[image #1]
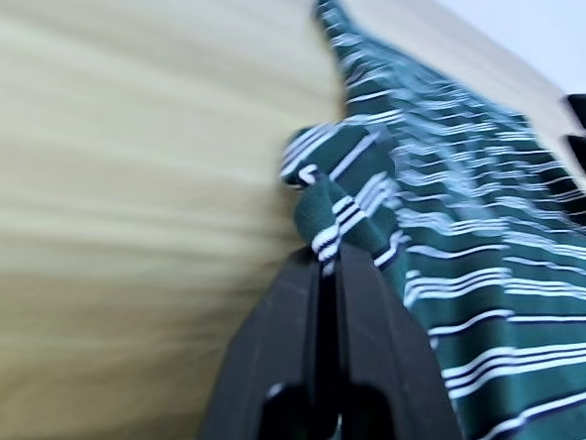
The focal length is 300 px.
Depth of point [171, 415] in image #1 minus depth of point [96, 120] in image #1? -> -3.4cm
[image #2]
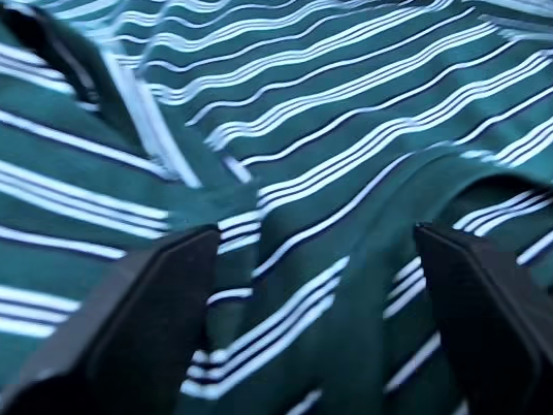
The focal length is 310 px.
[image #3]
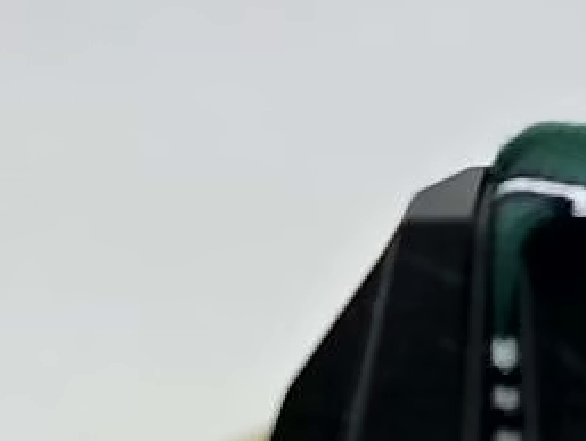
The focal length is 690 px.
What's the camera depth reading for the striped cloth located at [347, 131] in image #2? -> 15.1cm
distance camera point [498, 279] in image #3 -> 6.2cm
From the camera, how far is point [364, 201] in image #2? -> 12.7cm
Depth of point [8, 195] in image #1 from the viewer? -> 9.1cm
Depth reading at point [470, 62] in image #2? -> 18.0cm
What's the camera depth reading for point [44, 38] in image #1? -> 12.3cm
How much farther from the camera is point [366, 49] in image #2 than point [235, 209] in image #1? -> 7.2cm
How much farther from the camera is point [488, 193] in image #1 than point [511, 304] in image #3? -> 15.3cm
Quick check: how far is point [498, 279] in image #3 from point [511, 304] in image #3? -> 0.3cm
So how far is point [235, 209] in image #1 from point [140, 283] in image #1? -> 4.3cm
